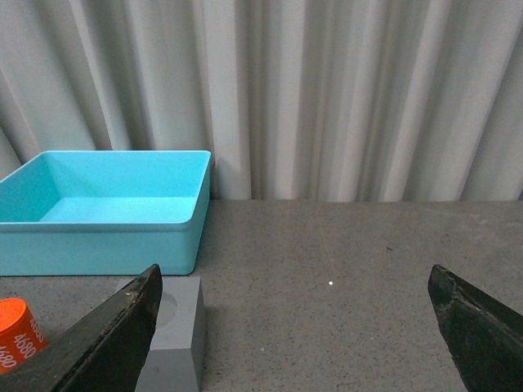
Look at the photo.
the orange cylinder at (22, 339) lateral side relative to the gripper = left
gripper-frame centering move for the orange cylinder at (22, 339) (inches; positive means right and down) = (-9.3, 7.8)
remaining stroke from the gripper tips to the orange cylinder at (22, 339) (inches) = 4.8
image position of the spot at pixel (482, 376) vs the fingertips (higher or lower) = lower
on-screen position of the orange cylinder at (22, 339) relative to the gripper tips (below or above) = below
